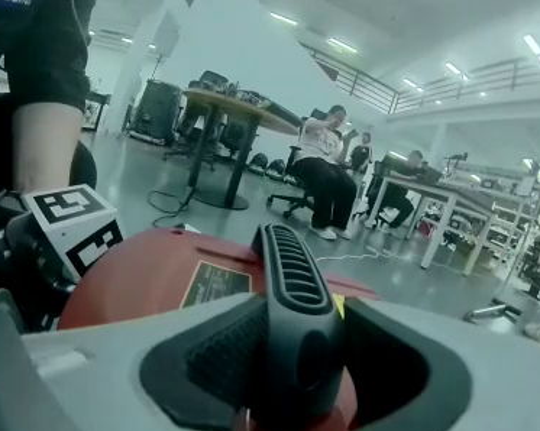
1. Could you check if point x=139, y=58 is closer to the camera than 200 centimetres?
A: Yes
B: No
B
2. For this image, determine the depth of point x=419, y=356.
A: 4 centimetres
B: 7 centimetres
B
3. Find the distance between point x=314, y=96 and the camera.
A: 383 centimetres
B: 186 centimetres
A
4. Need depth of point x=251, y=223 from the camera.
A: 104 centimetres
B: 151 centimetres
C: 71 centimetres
B
